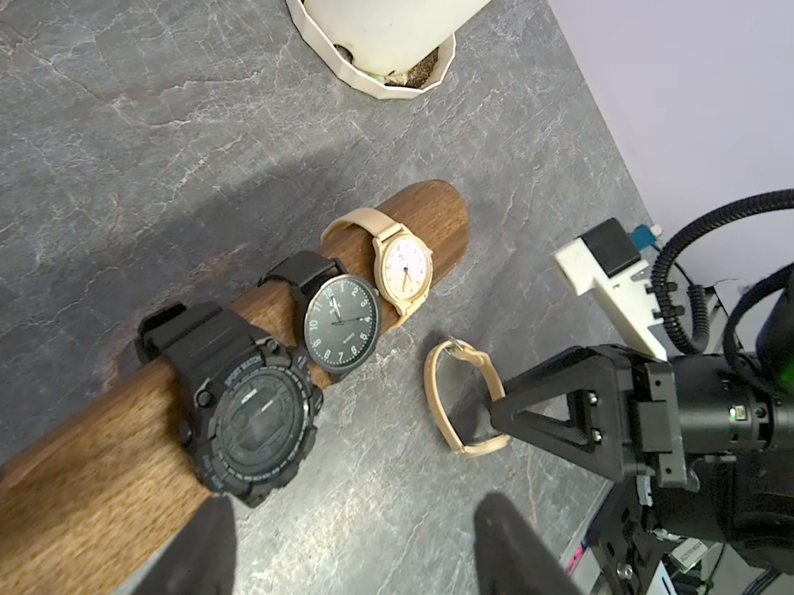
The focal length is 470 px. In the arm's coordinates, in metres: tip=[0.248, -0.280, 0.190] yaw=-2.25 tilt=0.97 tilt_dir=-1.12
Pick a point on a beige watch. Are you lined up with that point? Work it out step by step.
Beige watch: pixel (404, 263)
Spot straight below the gripper: (158, 483)
Offset right in the picture ≈ 0.079 m
Offset up in the picture ≈ 0.092 m
Picture right, in the arm's axes = (cos(yaw), sin(yaw)) = (cos(-2.25), sin(-2.25)) = (-0.628, -0.778)
Picture up, in the arm's axes = (-sin(yaw), cos(yaw)) = (0.778, -0.628)
Move = offset right · picture right + offset up · picture up = 0.079 · (-0.628, -0.778) + 0.092 · (0.778, -0.628) = (0.022, -0.119) m
New position = tip + move = (0.248, -0.280) + (0.022, -0.119) = (0.270, -0.399) m
Distance to move = √(0.022² + (-0.119)²) = 0.121 m
Lined up (within 0.02 m)? 0.121 ≥ 0.02, so no
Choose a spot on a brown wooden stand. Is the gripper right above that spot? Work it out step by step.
Brown wooden stand: pixel (95, 497)
Spot straight below the gripper: (158, 483)
Offset right in the picture ≈ -0.037 m
Offset up in the picture ≈ 0.001 m
Picture right, in the arm's axes = (cos(yaw), sin(yaw)) = (cos(-2.25), sin(-2.25)) = (-0.628, -0.778)
Picture up, in the arm's axes = (-sin(yaw), cos(yaw)) = (0.778, -0.628)
Move = offset right · picture right + offset up · picture up = -0.037 · (-0.628, -0.778) + 0.001 · (0.778, -0.628) = (0.024, 0.028) m
New position = tip + move = (0.248, -0.280) + (0.024, 0.028) = (0.272, -0.252) m
Distance to move = √(0.024² + 0.028²) = 0.037 m
Lined up (within 0.02 m)? 0.037 ≥ 0.02, so no
